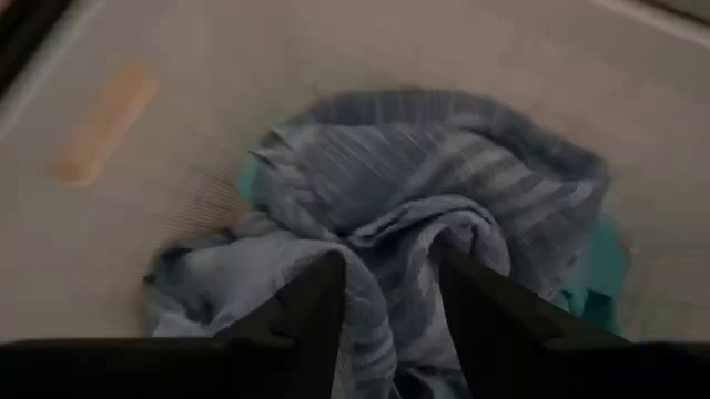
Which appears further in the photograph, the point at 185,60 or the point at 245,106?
the point at 245,106

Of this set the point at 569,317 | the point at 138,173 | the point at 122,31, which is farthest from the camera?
the point at 138,173

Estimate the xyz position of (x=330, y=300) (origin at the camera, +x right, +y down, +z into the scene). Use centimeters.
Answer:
(-0.6, 2.1, 7.8)

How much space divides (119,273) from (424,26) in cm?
26.6

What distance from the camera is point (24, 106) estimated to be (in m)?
0.17

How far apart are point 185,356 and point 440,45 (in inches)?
8.45

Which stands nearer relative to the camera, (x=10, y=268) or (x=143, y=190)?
(x=10, y=268)

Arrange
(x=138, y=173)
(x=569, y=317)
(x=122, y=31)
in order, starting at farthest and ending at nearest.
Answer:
(x=138, y=173)
(x=122, y=31)
(x=569, y=317)

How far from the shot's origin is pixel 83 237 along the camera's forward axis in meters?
0.22

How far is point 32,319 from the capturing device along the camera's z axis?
0.21m

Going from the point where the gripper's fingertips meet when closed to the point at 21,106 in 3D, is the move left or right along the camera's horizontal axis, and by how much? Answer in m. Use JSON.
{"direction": "left", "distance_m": 0.166}

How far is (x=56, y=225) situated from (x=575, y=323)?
0.25 metres

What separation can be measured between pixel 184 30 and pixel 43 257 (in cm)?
15.6

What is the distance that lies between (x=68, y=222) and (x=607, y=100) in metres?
0.31

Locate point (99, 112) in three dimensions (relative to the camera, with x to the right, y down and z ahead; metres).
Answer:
(-0.142, -0.049, 0.196)

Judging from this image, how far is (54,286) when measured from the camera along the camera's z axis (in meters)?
0.22

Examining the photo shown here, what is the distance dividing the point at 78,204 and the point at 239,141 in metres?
0.12

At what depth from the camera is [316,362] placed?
0.221 ft

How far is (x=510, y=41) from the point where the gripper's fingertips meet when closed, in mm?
145

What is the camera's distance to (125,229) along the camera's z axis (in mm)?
248

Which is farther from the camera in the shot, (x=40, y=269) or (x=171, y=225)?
(x=171, y=225)

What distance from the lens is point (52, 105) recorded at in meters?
0.17

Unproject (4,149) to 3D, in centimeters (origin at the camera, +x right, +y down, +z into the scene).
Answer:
(-16.5, -2.5, 16.7)

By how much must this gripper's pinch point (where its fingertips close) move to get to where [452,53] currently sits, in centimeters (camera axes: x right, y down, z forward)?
(4.5, -10.5, 10.1)

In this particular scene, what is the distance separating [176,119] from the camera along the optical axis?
0.792ft

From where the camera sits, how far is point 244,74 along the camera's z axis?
273 millimetres

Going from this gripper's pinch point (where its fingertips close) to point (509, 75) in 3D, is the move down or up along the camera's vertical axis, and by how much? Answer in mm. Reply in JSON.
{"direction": "up", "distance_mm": 89}
